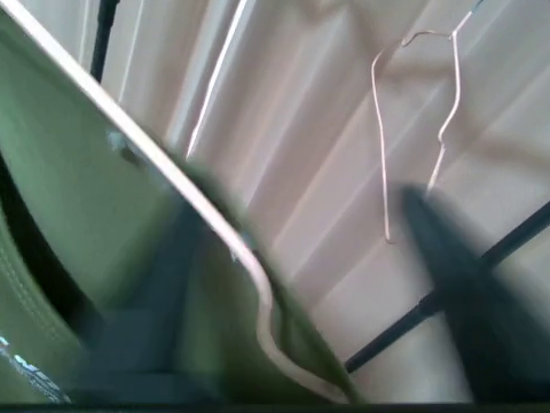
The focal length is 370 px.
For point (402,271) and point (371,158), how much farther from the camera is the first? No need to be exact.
In this image, point (402,271) is behind point (371,158) by roughly 10 cm.
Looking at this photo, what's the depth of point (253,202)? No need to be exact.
The camera's distance to point (253,202) comes out to 85 cm.
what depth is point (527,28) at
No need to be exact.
Looking through the camera, point (527,28) is about 48 cm away.
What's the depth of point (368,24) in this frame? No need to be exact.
From the lens, point (368,24) is about 56 cm away.
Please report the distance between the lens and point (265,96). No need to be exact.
Seen from the camera, point (265,96) lies at a depth of 71 cm.
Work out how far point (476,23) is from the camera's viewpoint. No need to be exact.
The depth at point (476,23) is 51 cm.
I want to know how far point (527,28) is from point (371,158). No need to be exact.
The real-world distance between point (527,28) and point (371,158) is approximately 29 cm.
